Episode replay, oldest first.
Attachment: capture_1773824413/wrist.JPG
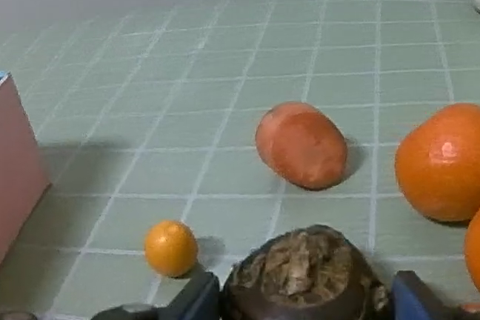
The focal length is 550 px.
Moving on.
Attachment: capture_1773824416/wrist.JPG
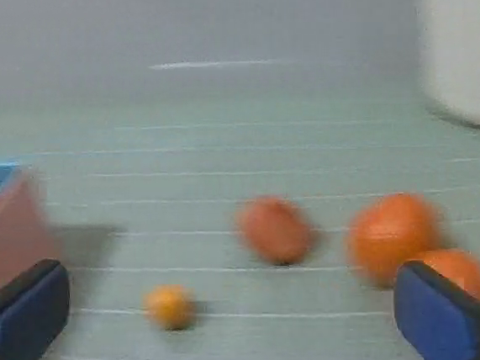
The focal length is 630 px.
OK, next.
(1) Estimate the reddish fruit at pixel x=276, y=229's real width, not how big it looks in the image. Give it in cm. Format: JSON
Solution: {"value_cm": 3.8}
